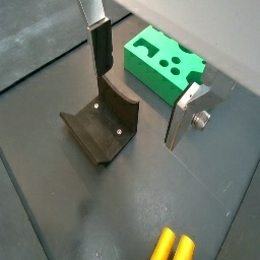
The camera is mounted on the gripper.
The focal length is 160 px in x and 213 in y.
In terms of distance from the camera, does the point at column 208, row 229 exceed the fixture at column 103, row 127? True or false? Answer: false
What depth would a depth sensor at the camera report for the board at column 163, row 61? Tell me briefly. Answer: Around 383 millimeters.
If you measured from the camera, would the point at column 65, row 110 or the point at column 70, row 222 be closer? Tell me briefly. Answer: The point at column 70, row 222 is in front.
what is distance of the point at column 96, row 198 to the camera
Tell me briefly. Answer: Approximately 280 millimeters.
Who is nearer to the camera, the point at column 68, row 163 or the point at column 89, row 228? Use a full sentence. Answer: The point at column 89, row 228 is closer to the camera.
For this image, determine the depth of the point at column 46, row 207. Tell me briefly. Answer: Around 271 millimeters.
